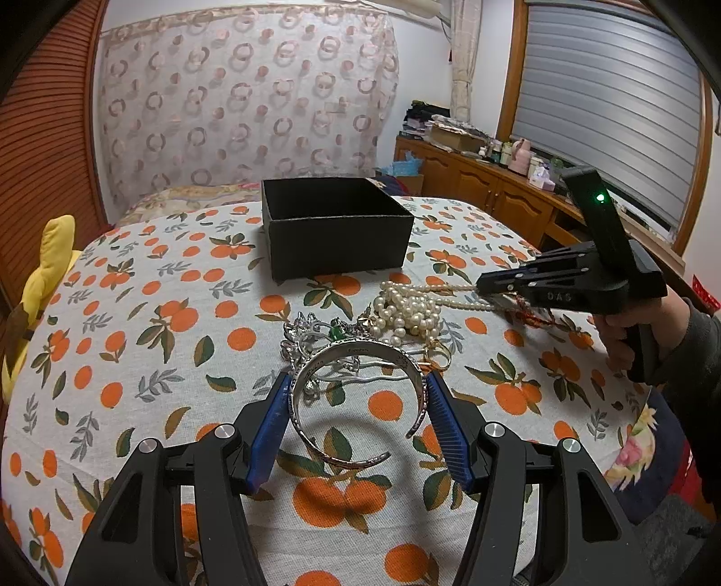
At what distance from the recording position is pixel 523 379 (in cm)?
18.2

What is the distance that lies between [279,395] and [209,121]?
2.145 meters

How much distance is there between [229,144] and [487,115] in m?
1.960

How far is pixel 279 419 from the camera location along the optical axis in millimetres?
92

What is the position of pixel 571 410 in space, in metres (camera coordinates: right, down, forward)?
(0.166, 0.082, 0.160)

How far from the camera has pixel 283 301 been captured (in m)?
0.216

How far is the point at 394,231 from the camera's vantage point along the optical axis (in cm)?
24.2

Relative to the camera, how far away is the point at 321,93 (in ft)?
5.274

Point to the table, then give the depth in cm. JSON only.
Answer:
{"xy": [134, 369], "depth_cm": 14.2}

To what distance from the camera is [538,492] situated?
11.1 centimetres

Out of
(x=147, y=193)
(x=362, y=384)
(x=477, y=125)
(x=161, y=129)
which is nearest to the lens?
(x=362, y=384)

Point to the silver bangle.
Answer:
(358,401)

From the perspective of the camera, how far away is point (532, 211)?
46.33 inches

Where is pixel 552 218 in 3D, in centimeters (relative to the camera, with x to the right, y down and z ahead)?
(96.1, -44.2, 109.2)

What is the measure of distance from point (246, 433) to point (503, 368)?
185 millimetres

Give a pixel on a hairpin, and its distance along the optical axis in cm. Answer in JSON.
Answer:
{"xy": [315, 333], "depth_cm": 18.8}

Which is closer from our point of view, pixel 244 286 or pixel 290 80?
pixel 244 286

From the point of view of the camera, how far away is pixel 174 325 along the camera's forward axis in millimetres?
178

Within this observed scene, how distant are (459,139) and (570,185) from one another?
1791 mm

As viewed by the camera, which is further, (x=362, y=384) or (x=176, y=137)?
(x=176, y=137)

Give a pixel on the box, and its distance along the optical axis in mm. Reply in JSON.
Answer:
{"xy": [335, 225], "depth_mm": 217}

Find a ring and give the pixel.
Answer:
[436,353]
